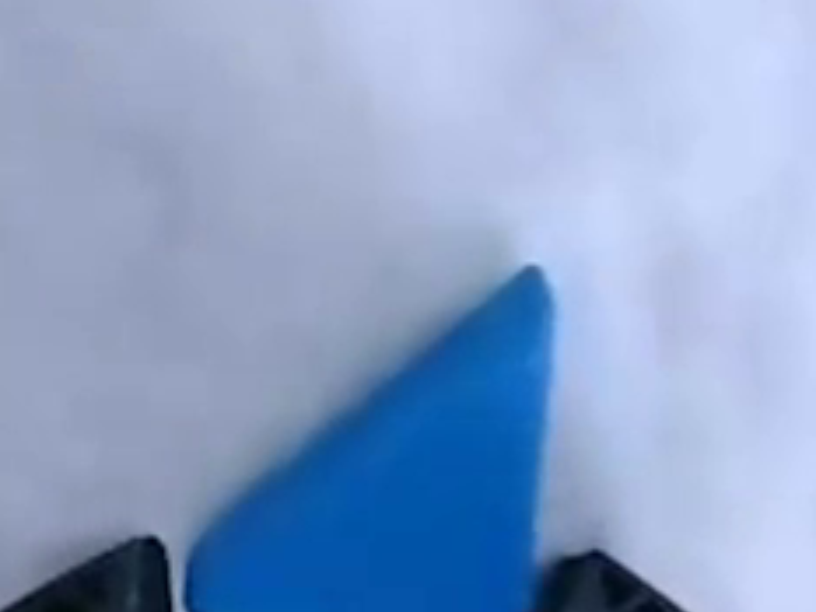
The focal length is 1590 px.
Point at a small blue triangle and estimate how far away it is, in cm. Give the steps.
Position in the image: (390, 557)
Endpoints: (209, 526), (536, 564)
Size in the image = √((536 − 209)² + (564 − 526)²) = 329 px
True size ≈ 2.4 cm
Distance = focal length × true size ÷ size in the image = 1590 × 2.4 ÷ 329 = 11.6 cm
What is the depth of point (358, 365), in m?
0.11
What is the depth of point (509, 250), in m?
0.11
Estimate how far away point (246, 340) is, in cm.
11.4
